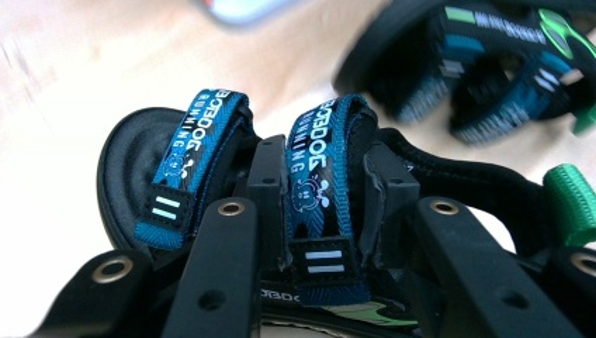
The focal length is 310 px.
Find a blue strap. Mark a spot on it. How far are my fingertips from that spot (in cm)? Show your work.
Where the fingertips would meet: at (311, 155), depth ≈ 10.8 cm
Blue strap: at (214, 117), depth ≈ 10.4 cm
Forward = object depth - fingertip depth = 10.4 - 10.8 = -0.4 cm
Right of the fingertips ≈ -3.3 cm
Down from the fingertips ≈ -1.3 cm
Total distance = sqrt(forward^2 + right^2 + down^2) = sqrt((-0.4)^2 + (-3.3)^2 + (-1.3)^2) = 3.6 cm
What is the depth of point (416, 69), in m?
0.172
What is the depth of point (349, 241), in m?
0.077
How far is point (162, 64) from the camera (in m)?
0.229
